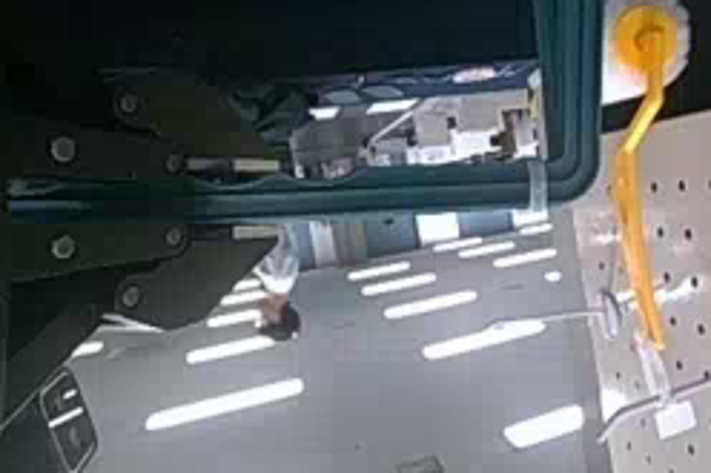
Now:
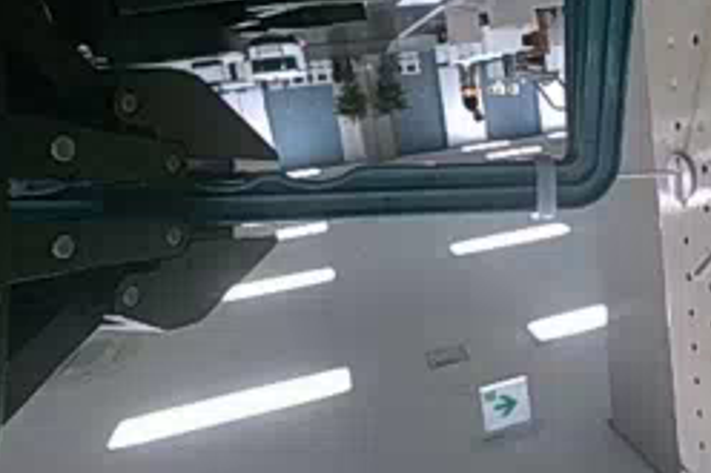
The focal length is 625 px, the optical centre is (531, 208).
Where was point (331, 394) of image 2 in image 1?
out of view
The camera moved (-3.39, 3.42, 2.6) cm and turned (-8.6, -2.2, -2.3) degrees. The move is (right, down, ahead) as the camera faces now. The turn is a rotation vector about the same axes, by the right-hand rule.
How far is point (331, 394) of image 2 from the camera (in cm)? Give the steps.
Same point in image 1: out of view, so can't triangulate
Depth ~ 273.3 cm
